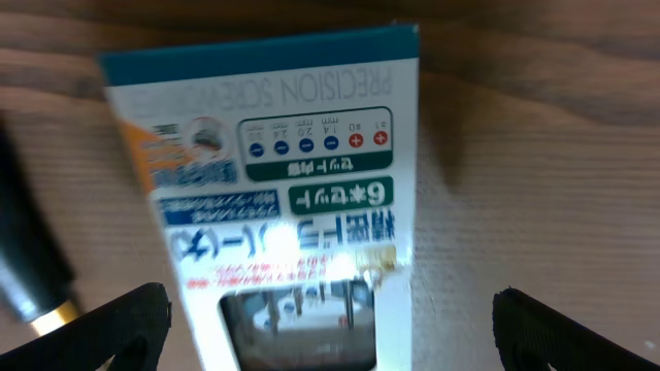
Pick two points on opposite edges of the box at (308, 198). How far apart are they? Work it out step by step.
Real span ~ 7.3 cm
Endpoints: (147, 198), (415, 198)
Span in pixels = 415 - 147 = 268 px
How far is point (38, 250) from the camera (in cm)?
11.6
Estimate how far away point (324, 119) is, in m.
0.083
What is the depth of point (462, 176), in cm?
11.6
